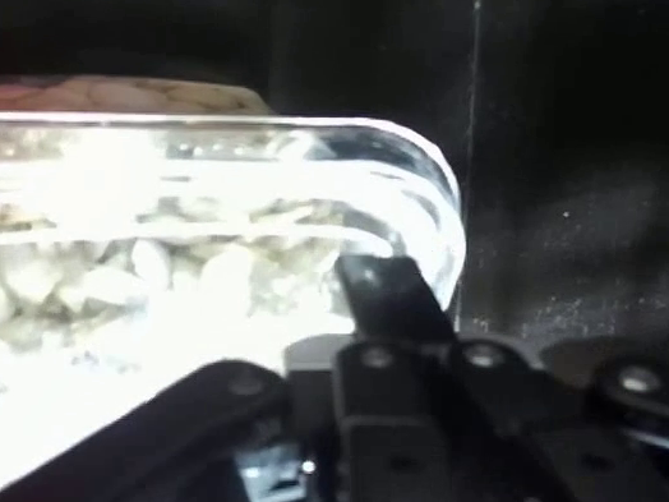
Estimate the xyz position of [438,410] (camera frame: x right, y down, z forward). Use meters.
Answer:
(0.013, 0.021, 0.127)

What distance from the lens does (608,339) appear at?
347 mm

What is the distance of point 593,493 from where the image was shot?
9.7 centimetres

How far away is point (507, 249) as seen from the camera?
0.303m

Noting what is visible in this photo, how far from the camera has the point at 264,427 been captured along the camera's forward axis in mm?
118

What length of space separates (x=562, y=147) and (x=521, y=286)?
5.3 cm

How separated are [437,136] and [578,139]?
1.83 inches

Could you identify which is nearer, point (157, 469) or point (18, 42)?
point (157, 469)

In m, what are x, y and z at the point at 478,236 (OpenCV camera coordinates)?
(0.043, -0.005, 0.296)

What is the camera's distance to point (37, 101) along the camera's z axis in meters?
0.208

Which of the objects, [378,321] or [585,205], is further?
[585,205]

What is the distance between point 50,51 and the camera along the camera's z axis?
0.215 metres

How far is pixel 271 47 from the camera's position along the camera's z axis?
23.3 cm

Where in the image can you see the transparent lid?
(129, 141)

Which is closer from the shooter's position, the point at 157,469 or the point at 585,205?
the point at 157,469

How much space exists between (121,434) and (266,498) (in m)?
0.025

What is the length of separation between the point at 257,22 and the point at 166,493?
0.151m

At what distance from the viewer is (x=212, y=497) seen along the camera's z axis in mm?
120
